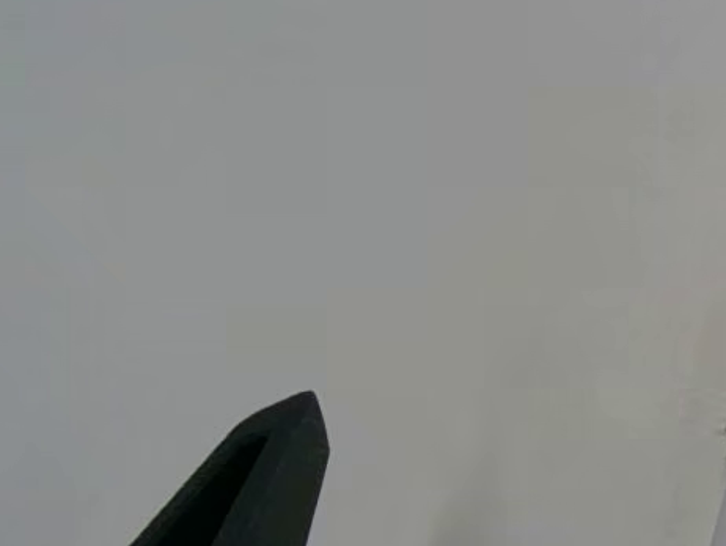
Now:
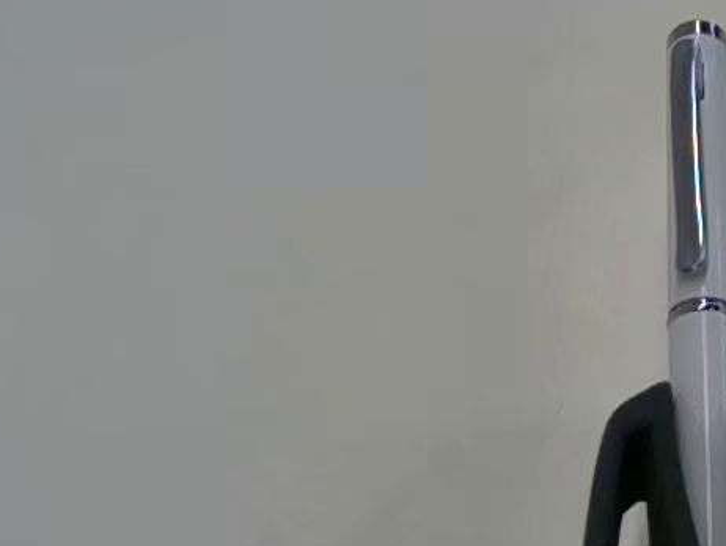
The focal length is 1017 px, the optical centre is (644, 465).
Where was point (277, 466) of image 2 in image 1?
[506, 462]
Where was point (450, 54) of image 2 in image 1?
[668, 127]
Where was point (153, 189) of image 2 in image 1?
[410, 222]
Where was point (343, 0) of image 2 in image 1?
[577, 74]
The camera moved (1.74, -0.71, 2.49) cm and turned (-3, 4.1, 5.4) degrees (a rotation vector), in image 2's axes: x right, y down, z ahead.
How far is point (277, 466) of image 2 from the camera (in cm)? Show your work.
Match in image 1: (506, 462)
Lens distortion: small
Corrected for the turn = (506, 462) rotated by (3, -4.1, -5.4) degrees = (429, 425)
Shift in x = 429 − 277 = 152 px
Pixels from centre = 429 − 644 = -215 px
Depth = (focal length × move right − pixels from centre × move ahead) ÷ shift = (1017 × 1.74 − (-215) × 2.49) ÷ 152 = (1769.58 − (-535.35)) ÷ 152 = 2304.93 ÷ 152 = 15.2 cm
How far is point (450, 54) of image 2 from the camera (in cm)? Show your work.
Match in image 1: (668, 127)
Lens distortion: small
Corrected for the turn = (668, 127) rotated by (3, -4.1, -5.4) degrees = (560, 69)
Shift in x = 560 − 450 = 110 px
Pixels from centre = 560 − 644 = -84 px
Depth = (focal length × move right − pixels from centre × move ahead) ÷ shift = (1017 × 1.74 − (-84) × 2.49) ÷ 110 = (1769.58 − (-209.16)) ÷ 110 = 1978.74 ÷ 110 = 18.0 cm
